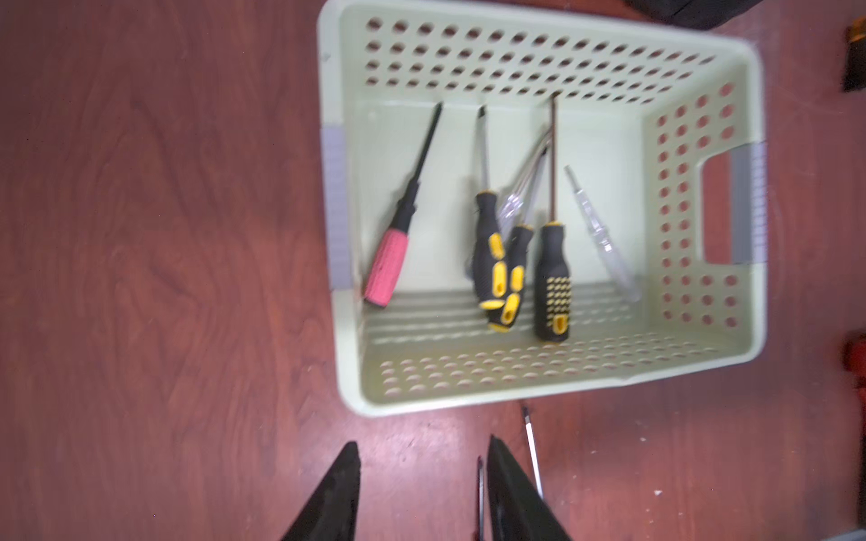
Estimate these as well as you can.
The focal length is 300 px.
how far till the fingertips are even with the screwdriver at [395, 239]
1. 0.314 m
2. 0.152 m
2.
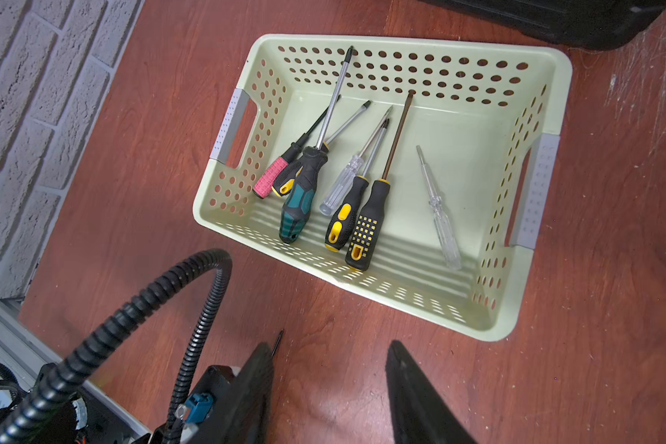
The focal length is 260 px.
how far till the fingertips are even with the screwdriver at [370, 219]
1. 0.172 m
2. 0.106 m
1.
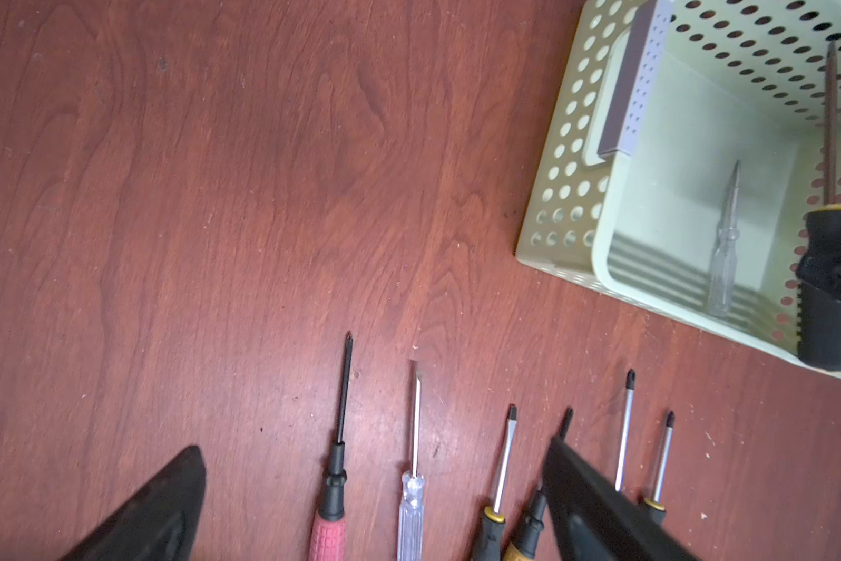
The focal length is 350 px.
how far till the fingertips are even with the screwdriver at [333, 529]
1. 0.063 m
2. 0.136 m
1.
